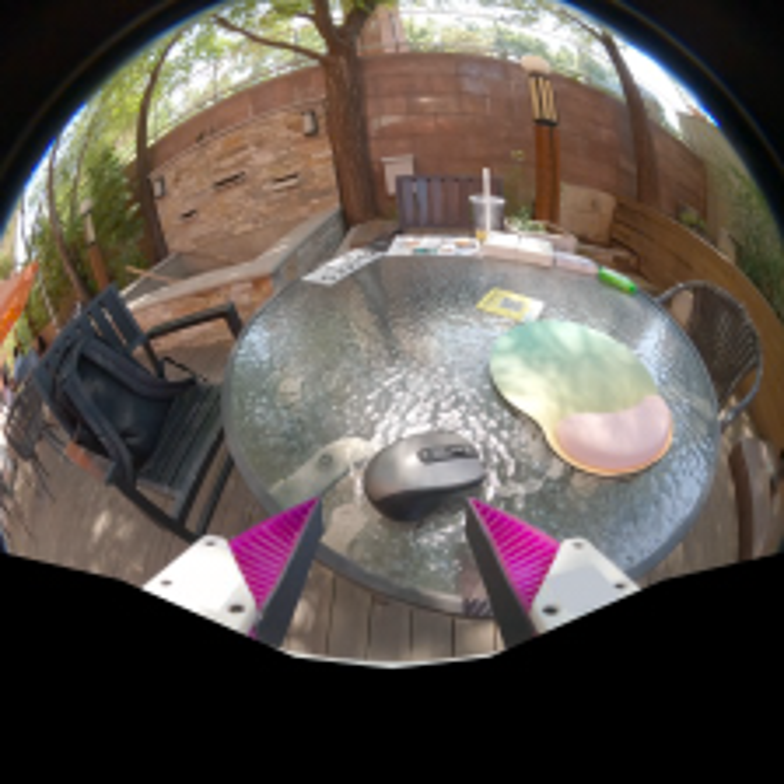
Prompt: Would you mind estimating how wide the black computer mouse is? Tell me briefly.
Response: For the black computer mouse, the width is 2.0 inches.

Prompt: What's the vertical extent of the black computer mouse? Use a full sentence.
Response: As it sits, the black computer mouse is 1.3 inches tall.

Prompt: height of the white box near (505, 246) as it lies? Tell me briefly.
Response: The white box near (505, 246) stands 1.2 inches high.

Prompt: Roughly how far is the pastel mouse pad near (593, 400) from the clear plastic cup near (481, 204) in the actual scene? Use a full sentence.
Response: A straight line from the pastel mouse pad near (593, 400) to the clear plastic cup near (481, 204) would be 22.4 inches long.

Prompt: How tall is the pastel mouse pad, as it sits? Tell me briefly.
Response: The pastel mouse pad stands 1.0 inches high.

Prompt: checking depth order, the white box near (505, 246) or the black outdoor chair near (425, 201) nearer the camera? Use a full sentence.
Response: Checking the white box near (505, 246) against the black outdoor chair near (425, 201), the one with less depth is the white box.

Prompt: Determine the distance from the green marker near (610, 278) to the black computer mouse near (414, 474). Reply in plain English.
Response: Straight-line distance, the green marker near (610, 278) to the black computer mouse near (414, 474): 23.5 inches.

